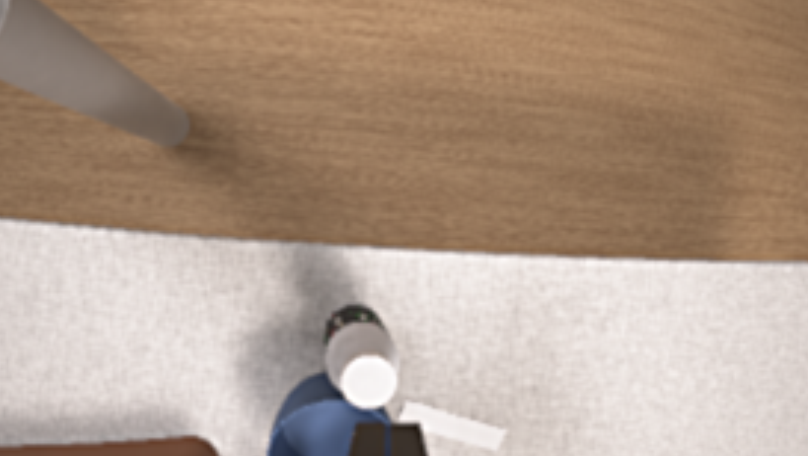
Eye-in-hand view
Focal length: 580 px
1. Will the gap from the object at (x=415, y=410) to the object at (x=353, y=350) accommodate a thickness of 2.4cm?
yep
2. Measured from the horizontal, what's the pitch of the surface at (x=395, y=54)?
about 0°
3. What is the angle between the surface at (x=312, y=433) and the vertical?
about 90°
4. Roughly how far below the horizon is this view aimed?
about 81°
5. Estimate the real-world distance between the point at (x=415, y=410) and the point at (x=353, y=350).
about 14.9cm
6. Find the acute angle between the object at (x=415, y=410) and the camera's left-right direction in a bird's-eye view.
about 22°
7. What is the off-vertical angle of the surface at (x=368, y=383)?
about 90°
